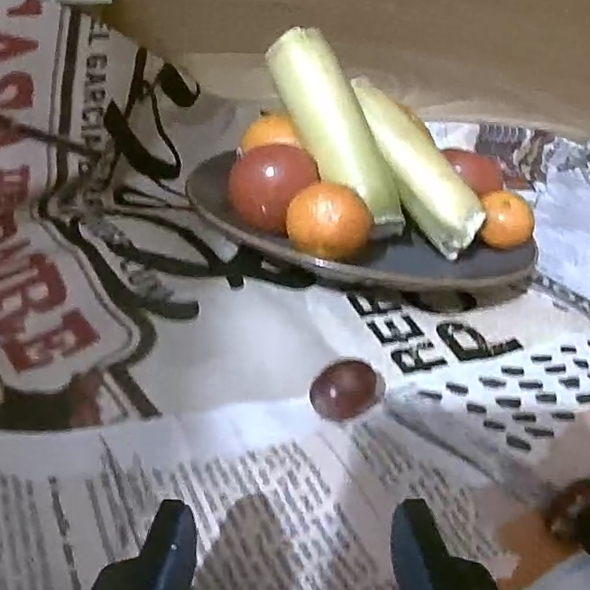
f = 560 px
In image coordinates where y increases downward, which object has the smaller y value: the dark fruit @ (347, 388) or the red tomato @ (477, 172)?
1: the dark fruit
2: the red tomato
2
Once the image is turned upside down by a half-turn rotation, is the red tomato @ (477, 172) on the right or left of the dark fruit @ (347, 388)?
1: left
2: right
1
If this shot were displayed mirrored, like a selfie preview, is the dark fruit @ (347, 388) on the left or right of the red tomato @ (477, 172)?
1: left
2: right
2
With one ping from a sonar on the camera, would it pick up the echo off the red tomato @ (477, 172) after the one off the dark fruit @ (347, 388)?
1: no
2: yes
2
